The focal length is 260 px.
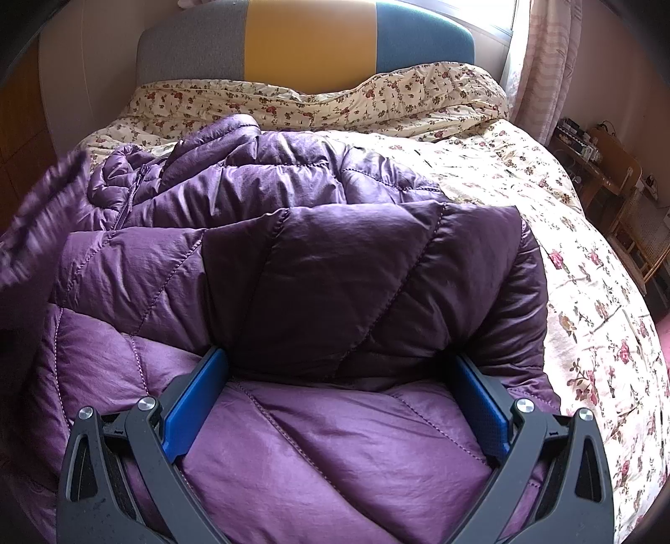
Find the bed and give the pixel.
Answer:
(565, 251)

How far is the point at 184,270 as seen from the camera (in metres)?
0.10

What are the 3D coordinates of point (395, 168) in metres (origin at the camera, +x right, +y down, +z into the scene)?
(0.039, -0.071, 0.149)

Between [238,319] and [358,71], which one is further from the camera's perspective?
[358,71]

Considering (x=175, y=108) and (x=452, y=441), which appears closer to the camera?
(x=452, y=441)

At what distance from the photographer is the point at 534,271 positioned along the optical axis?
88mm

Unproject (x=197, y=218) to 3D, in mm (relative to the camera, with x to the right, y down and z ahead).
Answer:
(-75, -34, 124)

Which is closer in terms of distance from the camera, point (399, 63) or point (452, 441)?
point (452, 441)

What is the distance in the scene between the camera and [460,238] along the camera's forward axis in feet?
0.28

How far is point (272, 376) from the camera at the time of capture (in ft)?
0.32

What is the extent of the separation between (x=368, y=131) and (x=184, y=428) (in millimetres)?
761

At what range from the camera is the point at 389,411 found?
8.1cm

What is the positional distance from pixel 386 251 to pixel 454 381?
0.194 feet

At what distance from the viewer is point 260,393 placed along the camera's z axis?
0.09 m

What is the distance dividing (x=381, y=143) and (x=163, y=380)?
0.45 meters

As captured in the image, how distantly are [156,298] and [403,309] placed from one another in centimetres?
10.2

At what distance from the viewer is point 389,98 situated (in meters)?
0.60

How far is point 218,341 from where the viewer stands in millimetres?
97
